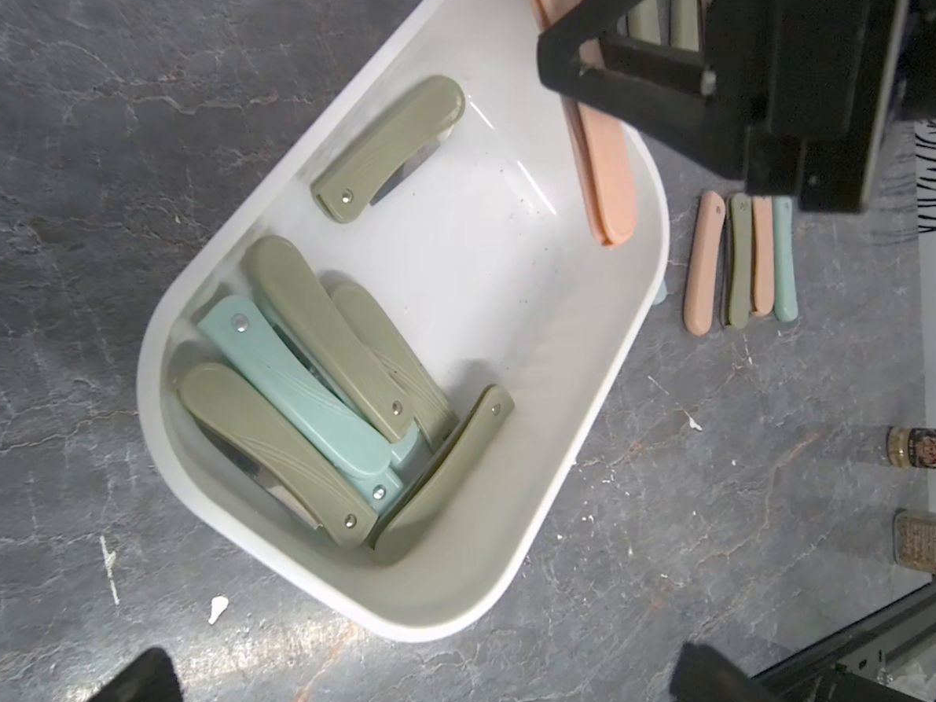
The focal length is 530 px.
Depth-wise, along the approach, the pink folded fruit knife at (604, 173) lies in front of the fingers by 5.6 in.
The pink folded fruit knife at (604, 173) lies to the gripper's right.
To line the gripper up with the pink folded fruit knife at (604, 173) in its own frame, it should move 2.7 in right and 2.4 in up.
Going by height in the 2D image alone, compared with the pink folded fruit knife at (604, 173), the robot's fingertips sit lower.
